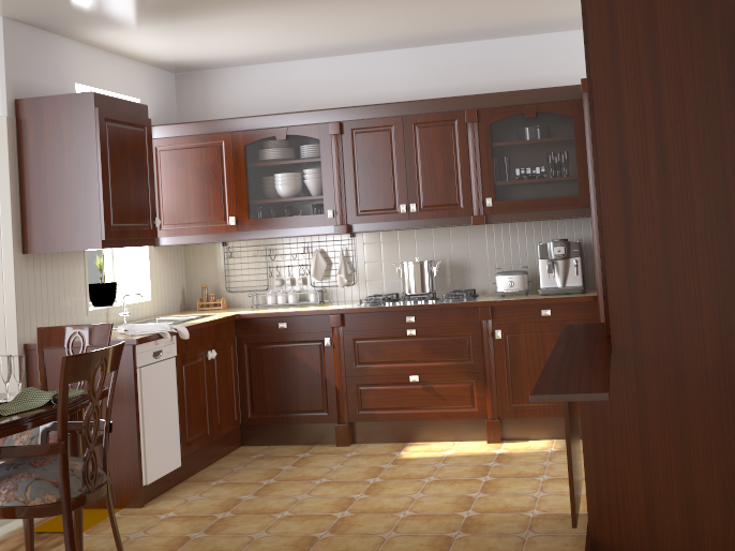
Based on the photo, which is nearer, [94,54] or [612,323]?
[612,323]

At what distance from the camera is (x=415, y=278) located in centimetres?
579

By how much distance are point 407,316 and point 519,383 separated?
0.75m

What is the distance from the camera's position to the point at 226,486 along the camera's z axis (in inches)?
198

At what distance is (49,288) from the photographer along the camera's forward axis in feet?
16.6

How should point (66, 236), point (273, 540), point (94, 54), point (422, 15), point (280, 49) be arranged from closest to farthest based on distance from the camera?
point (273, 540) < point (66, 236) < point (422, 15) < point (94, 54) < point (280, 49)

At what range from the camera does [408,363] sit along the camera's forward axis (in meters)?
5.64

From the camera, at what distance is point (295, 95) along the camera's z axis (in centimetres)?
633

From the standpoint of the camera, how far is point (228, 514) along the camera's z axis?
450 cm

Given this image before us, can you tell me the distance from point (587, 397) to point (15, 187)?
3.43 m

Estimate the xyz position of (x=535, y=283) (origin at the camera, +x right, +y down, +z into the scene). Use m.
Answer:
(1.06, 0.05, 5.99)

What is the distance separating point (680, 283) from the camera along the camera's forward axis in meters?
3.20

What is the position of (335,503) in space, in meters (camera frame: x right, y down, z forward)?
(-0.14, 1.05, 4.53)

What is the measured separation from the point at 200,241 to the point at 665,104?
11.8 ft

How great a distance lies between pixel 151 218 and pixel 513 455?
2.34m

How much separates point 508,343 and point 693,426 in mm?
2284

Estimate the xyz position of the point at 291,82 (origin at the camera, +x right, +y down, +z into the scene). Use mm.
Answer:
(-509, -1303, 6331)

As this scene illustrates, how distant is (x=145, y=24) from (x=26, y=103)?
2.47ft

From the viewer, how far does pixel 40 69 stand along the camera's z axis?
16.5 ft

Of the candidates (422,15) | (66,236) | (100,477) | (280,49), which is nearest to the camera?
(100,477)

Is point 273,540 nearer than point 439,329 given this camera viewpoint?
Yes

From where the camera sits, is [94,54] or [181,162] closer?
[94,54]

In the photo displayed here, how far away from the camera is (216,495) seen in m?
4.84
